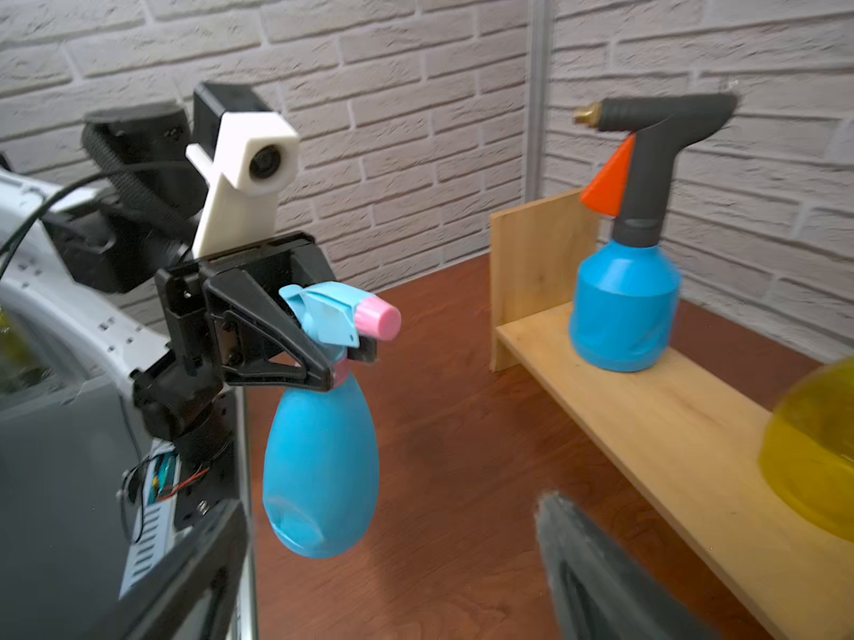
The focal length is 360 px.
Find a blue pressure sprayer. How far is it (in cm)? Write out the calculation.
Location: (629, 278)
Edges: (649, 366), (655, 98)
Apparent size = √((655 − 649)² + (366 − 98)²) = 268 px
Real size ≈ 24.2 cm
Distance from the camera = focal length × real size ÷ apparent size = 360 × 24.2 ÷ 268 = 32.5 cm
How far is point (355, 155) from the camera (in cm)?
70.6
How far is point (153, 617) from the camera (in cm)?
6.3
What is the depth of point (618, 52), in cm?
61.8
